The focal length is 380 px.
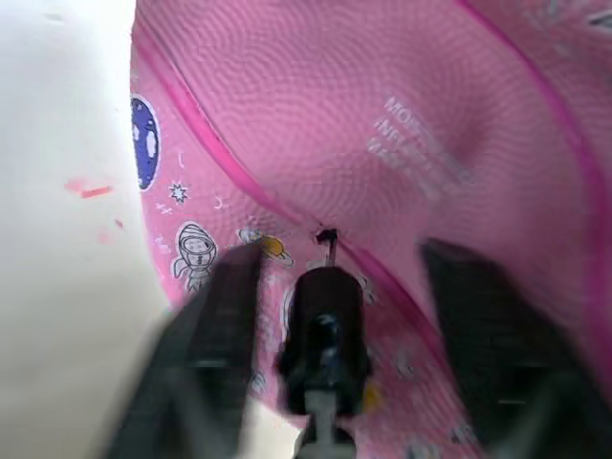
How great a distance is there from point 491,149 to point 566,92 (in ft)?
0.05

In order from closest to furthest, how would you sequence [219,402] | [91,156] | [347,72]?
[219,402]
[347,72]
[91,156]

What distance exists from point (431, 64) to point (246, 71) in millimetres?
42

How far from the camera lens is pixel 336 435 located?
78 millimetres

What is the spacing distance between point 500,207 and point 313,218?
0.04 metres

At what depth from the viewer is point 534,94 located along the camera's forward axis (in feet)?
0.24

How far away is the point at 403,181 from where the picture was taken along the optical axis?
0.300ft

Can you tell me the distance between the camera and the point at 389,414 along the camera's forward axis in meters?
0.10

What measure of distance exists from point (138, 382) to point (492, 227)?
0.08 meters

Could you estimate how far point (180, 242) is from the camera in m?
0.11

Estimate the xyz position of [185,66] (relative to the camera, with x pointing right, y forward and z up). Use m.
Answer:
(-0.030, 0.092, 0.040)

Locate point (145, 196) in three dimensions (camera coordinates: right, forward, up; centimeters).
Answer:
(-4.7, 10.9, 0.9)

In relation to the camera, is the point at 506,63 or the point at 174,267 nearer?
the point at 506,63

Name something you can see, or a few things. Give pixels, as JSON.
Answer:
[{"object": "needle", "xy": [327, 246]}]

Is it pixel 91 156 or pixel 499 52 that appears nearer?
pixel 499 52

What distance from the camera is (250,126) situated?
0.304 feet

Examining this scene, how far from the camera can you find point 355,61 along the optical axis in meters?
0.08

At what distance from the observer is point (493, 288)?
0.07 m
